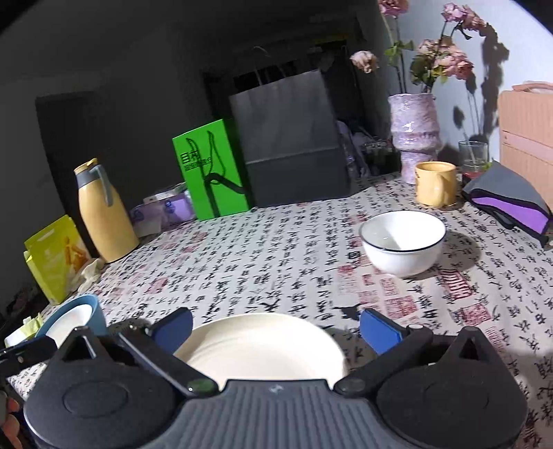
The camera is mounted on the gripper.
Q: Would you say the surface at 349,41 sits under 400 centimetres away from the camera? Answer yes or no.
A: Yes
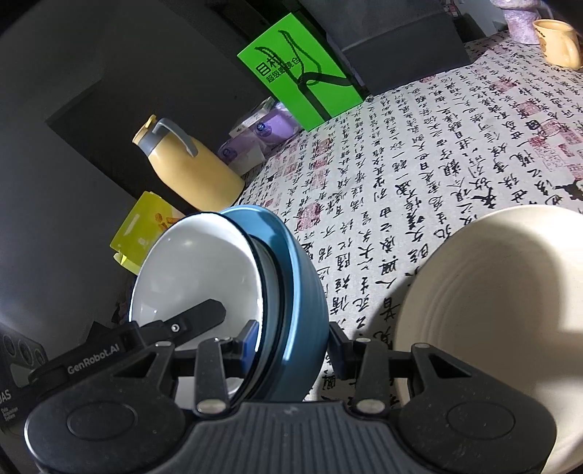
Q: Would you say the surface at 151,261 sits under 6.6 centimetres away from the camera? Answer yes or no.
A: No
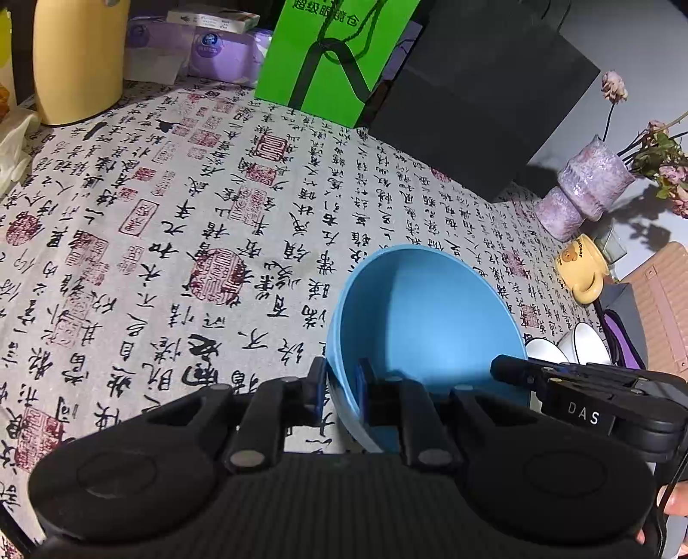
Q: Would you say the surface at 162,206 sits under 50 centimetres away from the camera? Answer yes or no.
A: Yes
